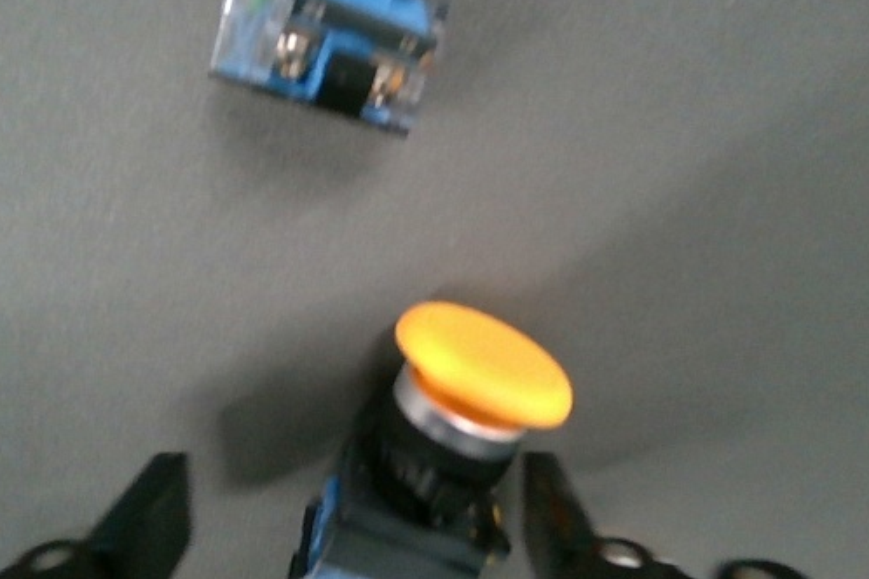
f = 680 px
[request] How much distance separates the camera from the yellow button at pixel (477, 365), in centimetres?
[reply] 13.5 centimetres
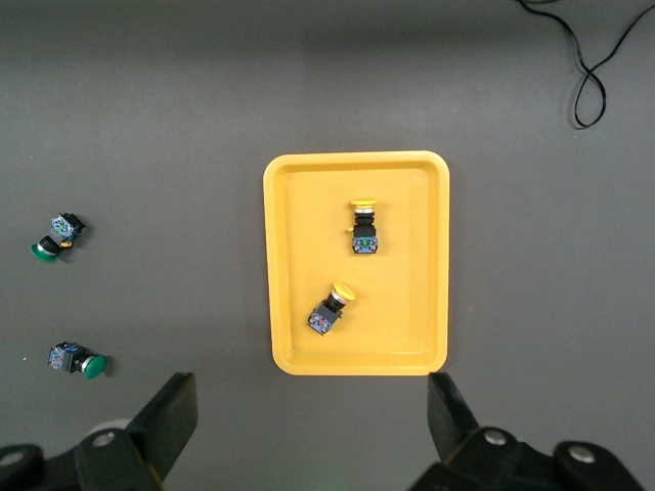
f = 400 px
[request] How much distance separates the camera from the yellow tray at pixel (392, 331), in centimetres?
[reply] 61.9 centimetres
